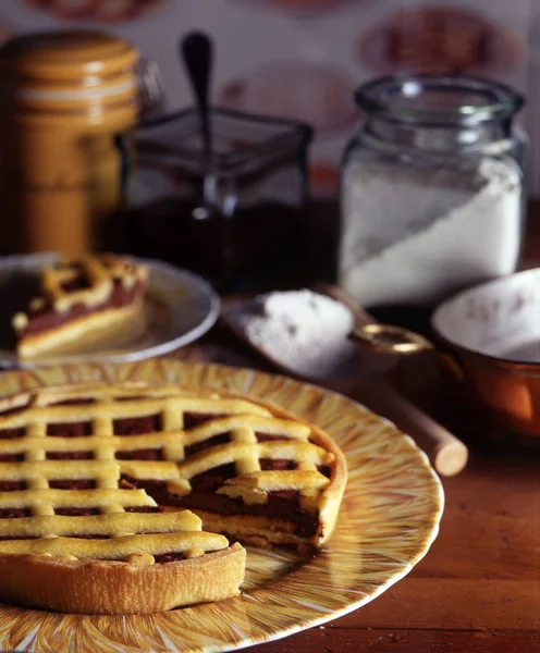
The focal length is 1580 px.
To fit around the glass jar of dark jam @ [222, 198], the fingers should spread 0.122 m.
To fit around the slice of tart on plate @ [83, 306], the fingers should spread 0.062 m.
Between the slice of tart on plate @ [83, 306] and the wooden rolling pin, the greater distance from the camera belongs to the slice of tart on plate.
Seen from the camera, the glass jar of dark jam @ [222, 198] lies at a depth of 1.029 m.
